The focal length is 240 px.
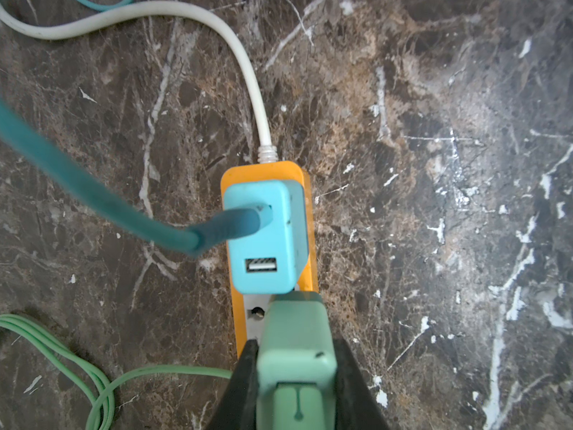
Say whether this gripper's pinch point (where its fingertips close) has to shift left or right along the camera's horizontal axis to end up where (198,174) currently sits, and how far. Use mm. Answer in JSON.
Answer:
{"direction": "left", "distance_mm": 66}

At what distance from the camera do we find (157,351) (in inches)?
7.55

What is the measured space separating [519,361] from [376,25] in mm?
212

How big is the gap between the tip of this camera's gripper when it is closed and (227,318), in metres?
0.098

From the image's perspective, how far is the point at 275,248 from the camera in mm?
88

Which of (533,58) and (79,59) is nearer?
(533,58)

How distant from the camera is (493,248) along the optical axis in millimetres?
141

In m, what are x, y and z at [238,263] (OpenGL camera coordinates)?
(-0.018, -0.017, -0.090)

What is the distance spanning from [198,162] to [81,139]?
0.100 metres

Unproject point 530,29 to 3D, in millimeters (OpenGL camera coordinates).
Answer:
(137, 97, -130)

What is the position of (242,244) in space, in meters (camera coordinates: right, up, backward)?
(-0.016, -0.010, -0.089)

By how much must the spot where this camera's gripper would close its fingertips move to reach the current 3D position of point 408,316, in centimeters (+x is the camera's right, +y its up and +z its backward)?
(7.7, -1.0, -5.9)

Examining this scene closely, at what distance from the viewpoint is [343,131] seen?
0.153 meters

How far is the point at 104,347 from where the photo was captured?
20.2 cm

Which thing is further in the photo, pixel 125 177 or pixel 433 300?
pixel 125 177

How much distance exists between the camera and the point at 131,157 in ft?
0.606

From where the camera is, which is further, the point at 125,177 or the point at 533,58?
the point at 125,177

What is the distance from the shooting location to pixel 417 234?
0.149m

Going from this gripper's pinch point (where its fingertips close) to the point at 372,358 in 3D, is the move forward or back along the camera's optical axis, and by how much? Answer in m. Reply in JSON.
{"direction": "forward", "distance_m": 0.065}

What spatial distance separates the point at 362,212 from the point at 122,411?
24.5cm

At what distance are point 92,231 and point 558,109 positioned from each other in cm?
32.1

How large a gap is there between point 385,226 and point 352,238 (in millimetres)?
22

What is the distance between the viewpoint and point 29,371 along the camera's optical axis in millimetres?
219

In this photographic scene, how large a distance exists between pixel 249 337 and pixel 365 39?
0.597 feet

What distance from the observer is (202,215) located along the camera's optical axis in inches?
6.95
